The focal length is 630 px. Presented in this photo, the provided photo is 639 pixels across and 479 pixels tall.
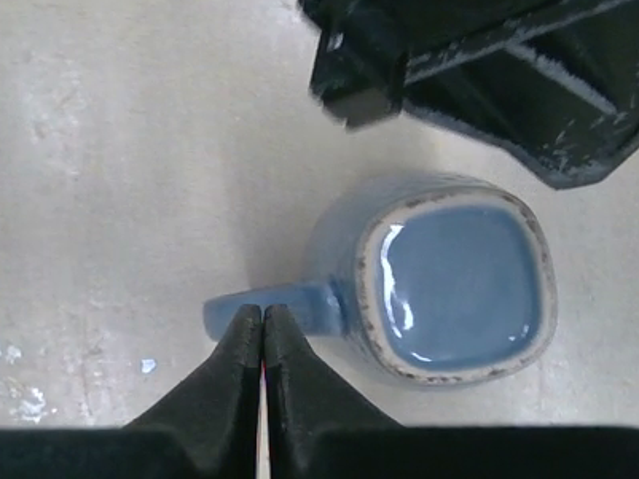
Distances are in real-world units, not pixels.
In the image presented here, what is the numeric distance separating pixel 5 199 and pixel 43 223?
1.7 centimetres

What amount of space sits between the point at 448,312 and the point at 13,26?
7.67 inches

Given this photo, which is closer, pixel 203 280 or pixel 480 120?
pixel 480 120

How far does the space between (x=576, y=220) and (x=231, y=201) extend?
0.123m

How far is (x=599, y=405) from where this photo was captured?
226 millimetres

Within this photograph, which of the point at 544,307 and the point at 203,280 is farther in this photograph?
the point at 203,280

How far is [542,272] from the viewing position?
13.9 centimetres

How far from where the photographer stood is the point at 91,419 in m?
0.222

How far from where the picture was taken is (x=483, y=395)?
225 mm

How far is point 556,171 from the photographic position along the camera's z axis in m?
0.151

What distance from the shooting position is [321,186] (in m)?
0.227

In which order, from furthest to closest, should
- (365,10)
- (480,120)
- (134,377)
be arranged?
(134,377) > (480,120) > (365,10)

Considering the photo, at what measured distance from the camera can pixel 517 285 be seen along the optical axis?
5.48 inches

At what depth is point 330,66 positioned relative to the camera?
0.082m

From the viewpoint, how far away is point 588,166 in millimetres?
147

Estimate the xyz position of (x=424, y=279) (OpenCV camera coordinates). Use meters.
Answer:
(0.023, 0.009, 0.139)

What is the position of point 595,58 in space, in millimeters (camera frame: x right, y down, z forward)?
(49, -32, 115)

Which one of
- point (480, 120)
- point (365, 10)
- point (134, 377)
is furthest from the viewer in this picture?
point (134, 377)

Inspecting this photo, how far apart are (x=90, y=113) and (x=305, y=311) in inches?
4.96

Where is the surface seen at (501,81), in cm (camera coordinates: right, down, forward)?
(3.5, -3.1, 12.5)

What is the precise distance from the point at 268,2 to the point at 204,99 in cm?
4.3

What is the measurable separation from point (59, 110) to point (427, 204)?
154 mm
